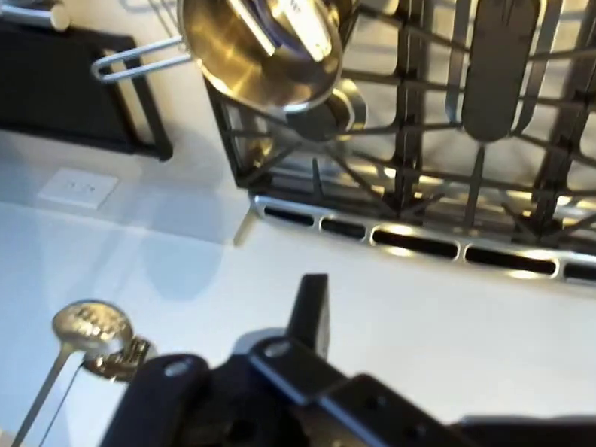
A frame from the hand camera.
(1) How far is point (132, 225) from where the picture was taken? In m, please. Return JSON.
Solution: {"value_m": 1.03}
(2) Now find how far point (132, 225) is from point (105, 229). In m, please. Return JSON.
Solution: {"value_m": 0.05}
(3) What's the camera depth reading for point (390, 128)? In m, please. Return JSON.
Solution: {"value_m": 0.75}
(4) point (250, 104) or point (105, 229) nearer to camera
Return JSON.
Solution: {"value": "point (250, 104)"}
